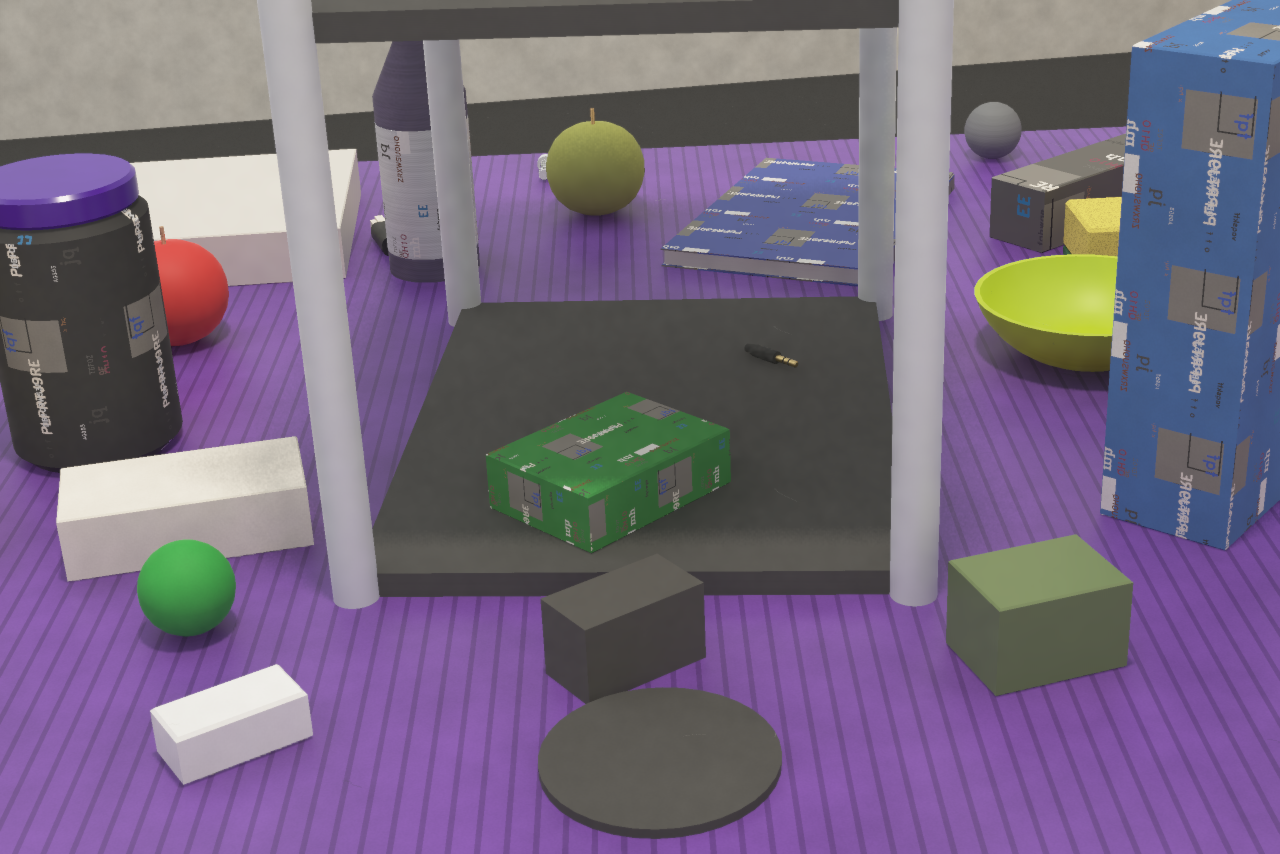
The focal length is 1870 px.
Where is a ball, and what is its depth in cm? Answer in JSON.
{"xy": [186, 587], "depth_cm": 75.6}
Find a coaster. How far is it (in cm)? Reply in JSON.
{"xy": [659, 763], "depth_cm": 67.6}
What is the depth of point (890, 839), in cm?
63.7
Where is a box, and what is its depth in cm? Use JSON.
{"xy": [608, 470], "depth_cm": 81.4}
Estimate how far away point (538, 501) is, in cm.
81.8
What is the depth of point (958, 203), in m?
1.25
